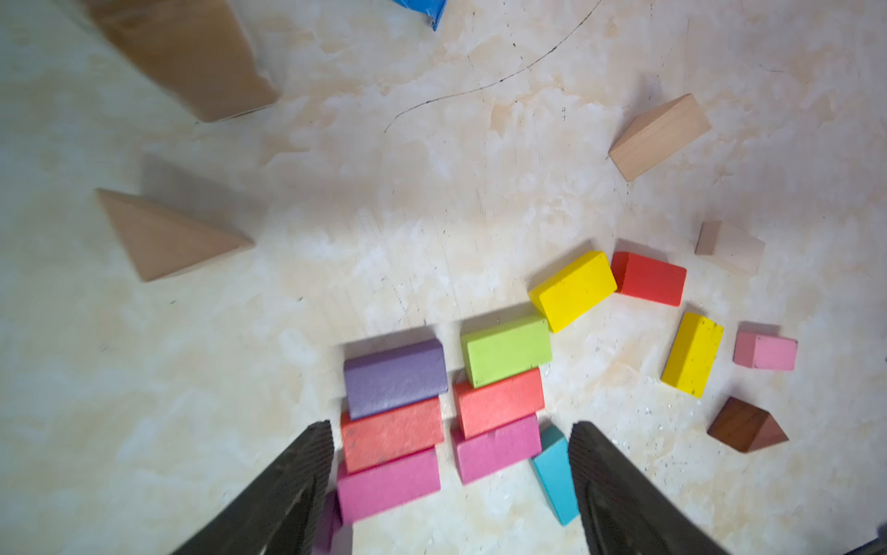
Depth-wise, along the approach, the tan triangle at <167, 238> lies in front of the fingers by 6.8 cm.
From the hand's current position, the tan triangle at <167, 238> is to the left.
